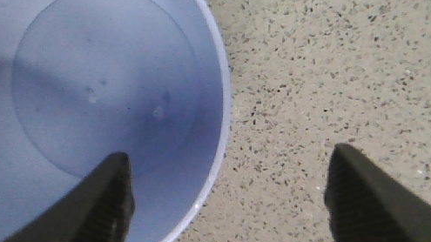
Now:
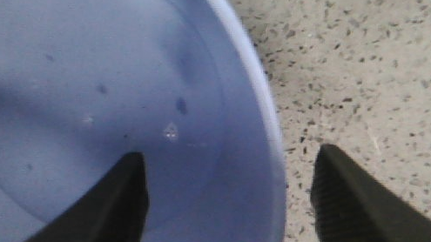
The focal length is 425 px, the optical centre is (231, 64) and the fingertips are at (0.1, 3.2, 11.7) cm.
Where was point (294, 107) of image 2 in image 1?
[247, 91]
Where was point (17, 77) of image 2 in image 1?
[56, 62]
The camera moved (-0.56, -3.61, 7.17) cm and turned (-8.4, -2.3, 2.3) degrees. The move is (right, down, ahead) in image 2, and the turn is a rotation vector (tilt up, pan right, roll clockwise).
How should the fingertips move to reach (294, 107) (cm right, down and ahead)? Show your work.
Match in image 1: (247, 91)
Lens distortion: small
Corrected for the turn = (247, 91) rotated by (8.4, 2.3, -2.3) degrees = (264, 28)
Disparity in y = 28 - 107 = -79 px
Pixels from centre = 28 - 64 = -36 px
Depth = (focal length * move down - pixels from centre * move ahead) / disparity = (425 * (-3.61) - (-36) * 7.17) / (-79) = (-1534.25 - (-258.12)) / (-79) = -1276.13 / (-79) = 16.2 cm
Right of the camera = (x - centre x) * depth / focal length = (294 - 231) * 16.2 / 425 = 2.4 cm
Down from the camera = (y - centre y) * depth / focal length = (107 - 64) * 16.2 / 425 = 1.6 cm
Offset = (right, down, depth) - fingertips = (2.4, 1.6, 16.2) - (0.1, 3.2, 11.7) = (2.3, -1.6, 4.5) cm
Would closing now pinch that exact spot? no
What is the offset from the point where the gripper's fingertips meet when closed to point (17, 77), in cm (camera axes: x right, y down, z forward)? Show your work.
Match in image 1: (56, 62)
Lens distortion: small
Corrected for the turn = (56, 62) rotated by (8.4, 2.3, -2.3) degrees = (73, 6)
Disparity in y = 6 - 77 = -71 px
Pixels from centre = 6 - 64 = -58 px
Depth = (focal length * move down - pixels from centre * move ahead) / disparity = (425 * (-3.61) - (-58) * 7.17) / (-71) = (-1534.25 - (-415.86)) / (-71) = -1118.39 / (-71) = 15.8 cm
Right of the camera = (x - centre x) * depth / focal length = (17 - 231) * 15.8 / 425 = -8.0 cm
Down from the camera = (y - centre y) * depth / focal length = (77 - 64) * 15.8 / 425 = 0.5 cm
Offset = (right, down, depth) - fingertips = (-8.0, 0.5, 15.8) - (0.1, 3.2, 11.7) = (-8.1, -2.7, 4.1) cm
Would closing now pinch that exact spot? no
